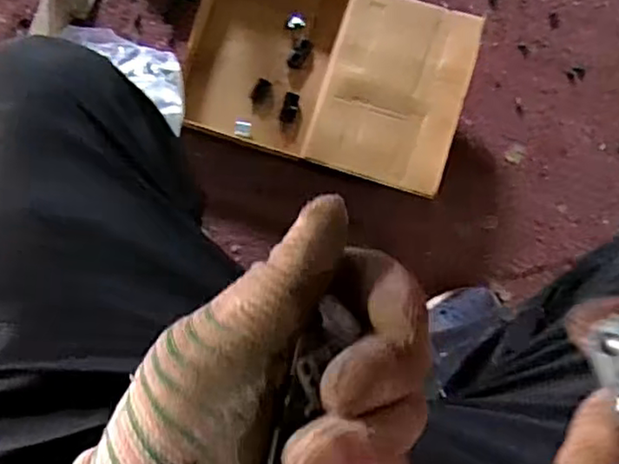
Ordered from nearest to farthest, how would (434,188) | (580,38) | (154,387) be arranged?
1. (154,387)
2. (434,188)
3. (580,38)

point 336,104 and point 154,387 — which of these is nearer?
point 154,387

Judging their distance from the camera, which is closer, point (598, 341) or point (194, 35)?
point (598, 341)

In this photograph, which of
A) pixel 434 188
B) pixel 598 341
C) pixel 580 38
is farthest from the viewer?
pixel 580 38

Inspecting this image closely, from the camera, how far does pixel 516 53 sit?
929 mm

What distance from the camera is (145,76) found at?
0.816 m

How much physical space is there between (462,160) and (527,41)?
205 mm

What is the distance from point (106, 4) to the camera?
2.918 feet

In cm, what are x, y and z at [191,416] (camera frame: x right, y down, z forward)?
(-3.7, 5.7, 20.1)

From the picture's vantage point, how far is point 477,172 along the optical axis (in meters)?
0.902

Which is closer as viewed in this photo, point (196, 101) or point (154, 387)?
point (154, 387)

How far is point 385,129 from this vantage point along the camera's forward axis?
2.836 ft

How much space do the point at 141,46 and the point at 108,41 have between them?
46 millimetres

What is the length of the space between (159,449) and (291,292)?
6.3cm

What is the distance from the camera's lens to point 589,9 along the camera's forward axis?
95.2cm

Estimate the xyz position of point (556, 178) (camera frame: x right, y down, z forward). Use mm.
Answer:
(339, -74, 897)

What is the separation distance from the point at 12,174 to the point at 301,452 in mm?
263

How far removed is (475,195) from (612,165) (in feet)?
0.674

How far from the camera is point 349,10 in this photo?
88.1cm

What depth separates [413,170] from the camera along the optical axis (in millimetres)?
843

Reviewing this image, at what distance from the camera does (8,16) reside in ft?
2.908

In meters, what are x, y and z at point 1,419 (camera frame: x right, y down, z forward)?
(-0.150, 0.091, 0.316)

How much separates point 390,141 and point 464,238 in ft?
0.570
